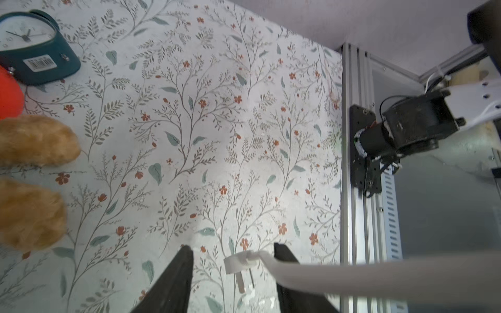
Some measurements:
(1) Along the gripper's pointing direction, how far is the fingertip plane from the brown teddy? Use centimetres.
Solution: 13.6 centimeters
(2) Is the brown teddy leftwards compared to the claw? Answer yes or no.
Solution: yes
